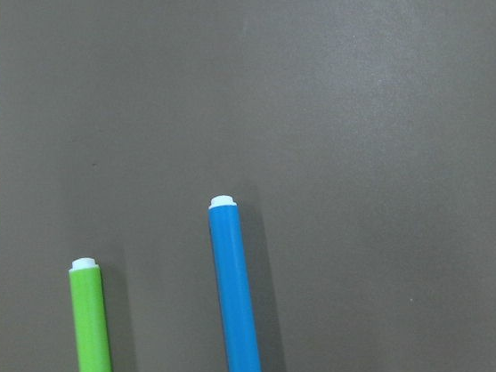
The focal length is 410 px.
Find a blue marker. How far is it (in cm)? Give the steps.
Pixel: (242, 352)
Edge pixels: (218, 289), (247, 285)
Size in pixels = √((247 − 218)² + (289 − 285)²) = 29 px
Physical size ≈ 1.5 cm
Depth = focal length × physical size / size in pixels = 410 × 1.5 / 29 = 21.2 cm
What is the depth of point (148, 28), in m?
0.27
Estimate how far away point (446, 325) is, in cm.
20.1
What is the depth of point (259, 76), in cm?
24.8
